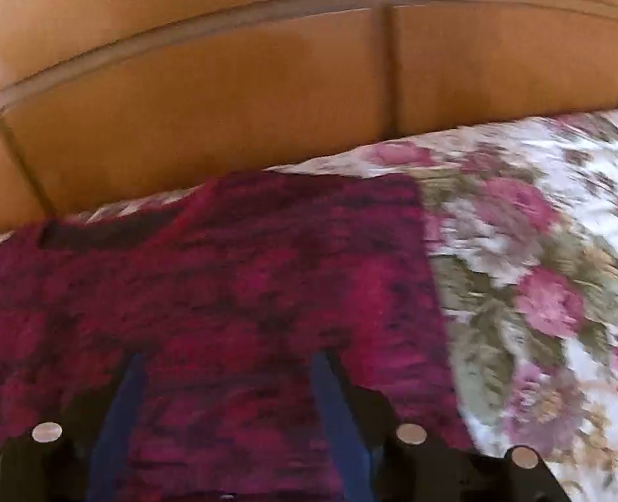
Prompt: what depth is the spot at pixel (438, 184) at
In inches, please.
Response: About 12.4 in

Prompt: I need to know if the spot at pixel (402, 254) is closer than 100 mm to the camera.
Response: No

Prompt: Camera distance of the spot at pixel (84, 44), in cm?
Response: About 28.2 cm

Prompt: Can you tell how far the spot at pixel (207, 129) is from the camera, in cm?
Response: About 36.8 cm

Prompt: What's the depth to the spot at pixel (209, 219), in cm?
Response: About 26.2 cm

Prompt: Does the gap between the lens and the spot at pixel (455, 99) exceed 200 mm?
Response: Yes

